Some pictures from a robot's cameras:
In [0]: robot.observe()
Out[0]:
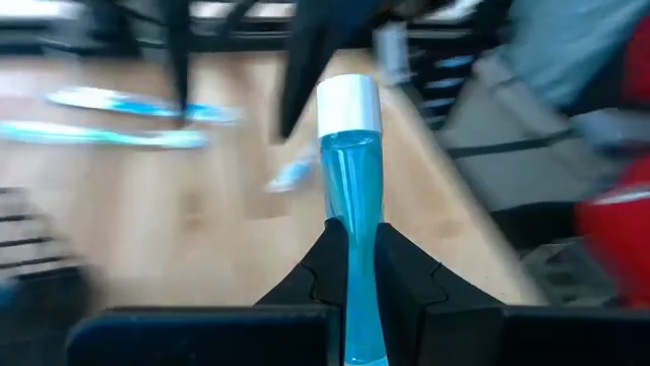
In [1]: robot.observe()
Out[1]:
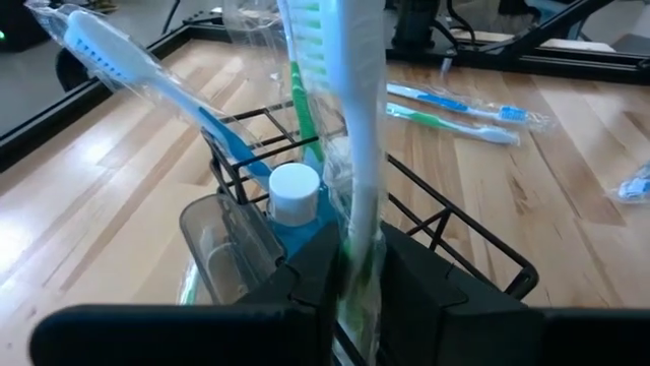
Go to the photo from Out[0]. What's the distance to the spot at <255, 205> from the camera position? 29.4 cm
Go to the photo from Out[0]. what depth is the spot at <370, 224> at 10.3 cm
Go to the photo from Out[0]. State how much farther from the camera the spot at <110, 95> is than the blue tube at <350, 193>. 26.9 cm
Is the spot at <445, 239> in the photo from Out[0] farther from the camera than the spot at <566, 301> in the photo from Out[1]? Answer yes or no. Yes
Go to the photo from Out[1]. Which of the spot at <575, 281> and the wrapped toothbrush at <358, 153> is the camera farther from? The spot at <575, 281>
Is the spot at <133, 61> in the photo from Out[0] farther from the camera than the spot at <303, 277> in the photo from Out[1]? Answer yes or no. Yes
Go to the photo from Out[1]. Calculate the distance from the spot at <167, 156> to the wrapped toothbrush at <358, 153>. 29.1 cm
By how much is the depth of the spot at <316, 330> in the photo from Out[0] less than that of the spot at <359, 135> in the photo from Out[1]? 4.0 cm
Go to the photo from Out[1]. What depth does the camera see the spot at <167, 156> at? 31.8 cm
